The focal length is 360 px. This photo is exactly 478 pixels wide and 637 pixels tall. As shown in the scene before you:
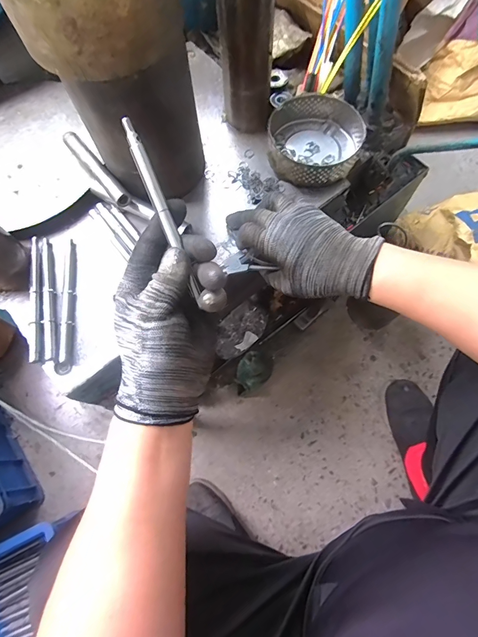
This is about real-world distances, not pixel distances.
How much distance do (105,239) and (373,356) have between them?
67.4 centimetres

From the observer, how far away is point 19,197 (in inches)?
18.72

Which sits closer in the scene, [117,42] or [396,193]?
[117,42]

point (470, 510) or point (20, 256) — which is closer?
point (470, 510)

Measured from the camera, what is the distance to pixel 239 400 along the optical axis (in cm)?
84.2

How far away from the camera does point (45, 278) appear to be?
17.59 inches

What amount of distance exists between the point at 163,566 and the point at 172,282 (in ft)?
0.696

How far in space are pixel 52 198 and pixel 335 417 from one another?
2.300ft

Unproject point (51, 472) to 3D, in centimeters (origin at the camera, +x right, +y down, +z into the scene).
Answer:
(-42.8, 35.1, 81.5)

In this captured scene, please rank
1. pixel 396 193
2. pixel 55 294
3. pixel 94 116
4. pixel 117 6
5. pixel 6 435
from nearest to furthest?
1. pixel 117 6
2. pixel 94 116
3. pixel 55 294
4. pixel 396 193
5. pixel 6 435

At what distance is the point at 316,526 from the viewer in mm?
748

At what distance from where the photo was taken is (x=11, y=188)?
483mm

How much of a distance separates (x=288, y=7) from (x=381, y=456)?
0.937 metres

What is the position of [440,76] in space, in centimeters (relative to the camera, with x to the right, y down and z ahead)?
(58.5, -70.2, 103.4)

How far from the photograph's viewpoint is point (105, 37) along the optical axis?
0.280 m

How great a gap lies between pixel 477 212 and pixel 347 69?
46.7 centimetres

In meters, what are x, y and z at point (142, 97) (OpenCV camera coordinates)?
(-0.093, -0.212, 0.341)

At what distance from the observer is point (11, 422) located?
856 mm

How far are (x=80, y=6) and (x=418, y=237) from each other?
80.8 cm

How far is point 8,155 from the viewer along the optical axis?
1.649 feet

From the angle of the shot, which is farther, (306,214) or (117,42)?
(306,214)

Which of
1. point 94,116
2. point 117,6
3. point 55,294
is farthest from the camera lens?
point 55,294

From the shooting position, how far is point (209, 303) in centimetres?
27.2
